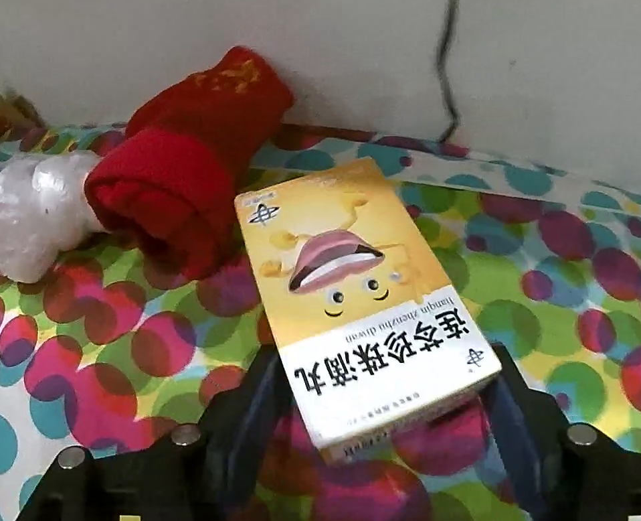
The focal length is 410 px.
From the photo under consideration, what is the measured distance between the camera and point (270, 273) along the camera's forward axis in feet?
0.374

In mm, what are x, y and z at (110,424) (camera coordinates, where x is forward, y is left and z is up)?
(122, 75, -56)

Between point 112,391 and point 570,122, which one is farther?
point 570,122

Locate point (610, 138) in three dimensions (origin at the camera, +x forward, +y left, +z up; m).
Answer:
(0.157, -0.138, 0.059)

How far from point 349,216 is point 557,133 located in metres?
0.122

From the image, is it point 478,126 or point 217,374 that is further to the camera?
point 478,126

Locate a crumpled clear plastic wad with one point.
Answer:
(34, 217)

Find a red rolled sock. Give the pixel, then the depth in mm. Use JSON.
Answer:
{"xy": [178, 190], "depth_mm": 128}

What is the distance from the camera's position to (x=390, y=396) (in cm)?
9.1

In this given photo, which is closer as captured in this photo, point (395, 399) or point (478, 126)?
point (395, 399)

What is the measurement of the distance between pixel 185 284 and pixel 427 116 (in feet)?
0.435

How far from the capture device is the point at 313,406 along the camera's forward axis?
92mm

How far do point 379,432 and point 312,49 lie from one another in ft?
0.525

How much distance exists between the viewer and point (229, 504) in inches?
2.62

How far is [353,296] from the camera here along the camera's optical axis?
10.6cm

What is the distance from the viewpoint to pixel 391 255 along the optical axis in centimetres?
11.3

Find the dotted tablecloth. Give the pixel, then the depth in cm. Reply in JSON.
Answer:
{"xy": [619, 331], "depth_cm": 12.6}

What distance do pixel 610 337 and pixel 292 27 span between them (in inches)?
7.35

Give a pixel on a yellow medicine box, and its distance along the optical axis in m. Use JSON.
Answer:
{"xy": [358, 290], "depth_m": 0.107}

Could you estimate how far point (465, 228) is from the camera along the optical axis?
6.37 inches

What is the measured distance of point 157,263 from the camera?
0.532ft
